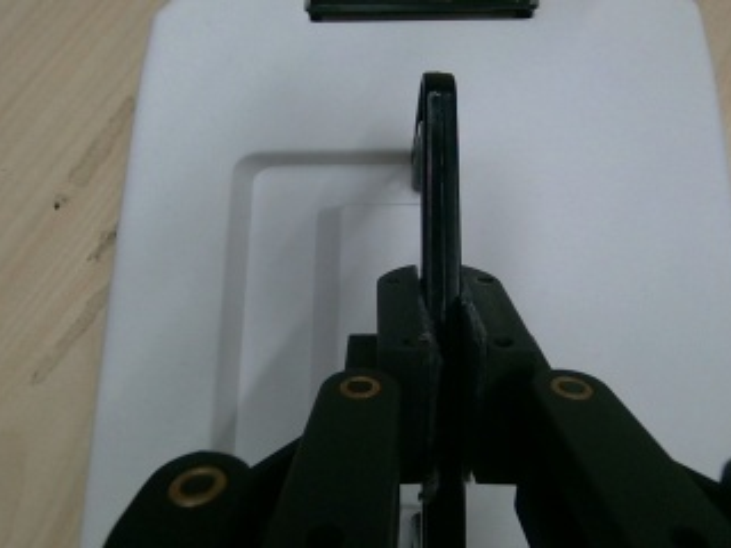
Which is nearest the camera out of the spot at pixel <272, 409> and the lid handle at <437, 172>? lid handle at <437, 172>
Please determine whether the spot at pixel <138, 192> is closer to the camera than the spot at pixel <544, 131>. No
Let me know the depth of the spot at pixel <78, 60>. Use centimeters. Number only. 19.6
camera distance: the spot at pixel <608, 115> less than the spot at pixel <426, 412>? No
